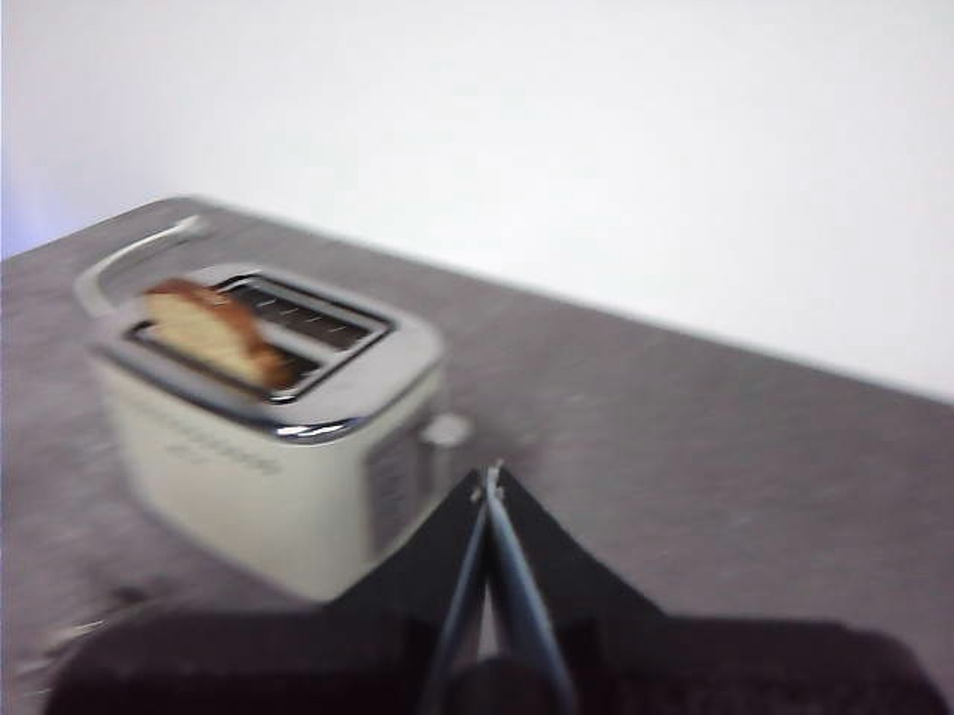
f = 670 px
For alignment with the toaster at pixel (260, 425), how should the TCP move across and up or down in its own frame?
The alignment correction needed for the toaster at pixel (260, 425) in the gripper frame is 14.0cm to the left and 11.6cm down.
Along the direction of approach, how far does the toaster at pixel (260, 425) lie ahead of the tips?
The approach-axis offset between the TCP and the toaster at pixel (260, 425) is 26.3cm.
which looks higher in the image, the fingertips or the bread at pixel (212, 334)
The bread at pixel (212, 334) is higher in the image.
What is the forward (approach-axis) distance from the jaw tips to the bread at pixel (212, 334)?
The bread at pixel (212, 334) lies ahead of the gripper tips, along the gripper axis, by 30.9cm.
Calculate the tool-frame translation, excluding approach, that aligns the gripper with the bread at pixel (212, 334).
The sideways and vertical offset from the gripper's axis to the bread at pixel (212, 334) is 17.9cm to the left and 7.3cm down.
